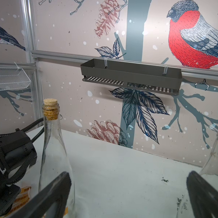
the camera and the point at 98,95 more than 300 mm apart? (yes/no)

Yes.

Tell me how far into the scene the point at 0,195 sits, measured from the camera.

325 mm.

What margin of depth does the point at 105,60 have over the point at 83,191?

133 mm.

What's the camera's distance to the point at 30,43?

756 mm.

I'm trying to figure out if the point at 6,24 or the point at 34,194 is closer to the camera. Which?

The point at 34,194.

